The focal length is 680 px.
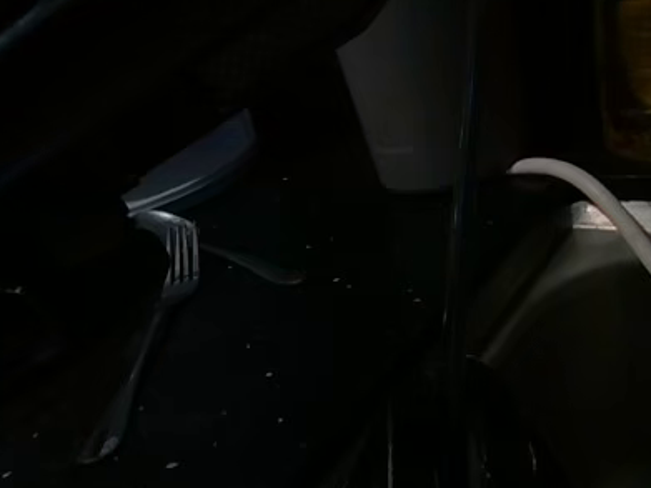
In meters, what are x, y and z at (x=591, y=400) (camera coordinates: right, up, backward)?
(0.156, -0.092, -0.378)

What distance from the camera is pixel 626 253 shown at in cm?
37.3

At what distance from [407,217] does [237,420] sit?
18.5 centimetres

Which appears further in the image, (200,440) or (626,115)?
(626,115)

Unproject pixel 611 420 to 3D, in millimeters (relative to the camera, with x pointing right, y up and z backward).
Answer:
(172, -106, -385)

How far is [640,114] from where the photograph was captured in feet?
1.311

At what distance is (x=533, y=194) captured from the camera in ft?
1.341

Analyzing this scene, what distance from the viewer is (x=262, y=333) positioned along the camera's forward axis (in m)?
0.352

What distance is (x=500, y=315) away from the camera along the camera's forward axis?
35.2cm

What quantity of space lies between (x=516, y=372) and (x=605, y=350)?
0.212ft

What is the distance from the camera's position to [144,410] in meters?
0.320

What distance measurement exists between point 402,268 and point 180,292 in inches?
5.40

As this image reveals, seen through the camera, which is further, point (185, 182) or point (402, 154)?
point (185, 182)

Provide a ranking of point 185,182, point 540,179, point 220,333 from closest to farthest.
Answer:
point 220,333 < point 540,179 < point 185,182

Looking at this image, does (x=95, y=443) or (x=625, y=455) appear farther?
(x=625, y=455)

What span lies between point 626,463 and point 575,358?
9.4 cm

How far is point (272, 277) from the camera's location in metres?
0.402

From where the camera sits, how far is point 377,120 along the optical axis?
1.439 ft

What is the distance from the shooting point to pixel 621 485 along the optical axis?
404mm

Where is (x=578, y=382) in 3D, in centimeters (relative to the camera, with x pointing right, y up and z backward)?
(14.5, -7.9, -37.1)

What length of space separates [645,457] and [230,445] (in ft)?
0.886

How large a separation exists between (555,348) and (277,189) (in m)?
0.262

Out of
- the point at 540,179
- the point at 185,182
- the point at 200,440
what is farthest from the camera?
the point at 185,182
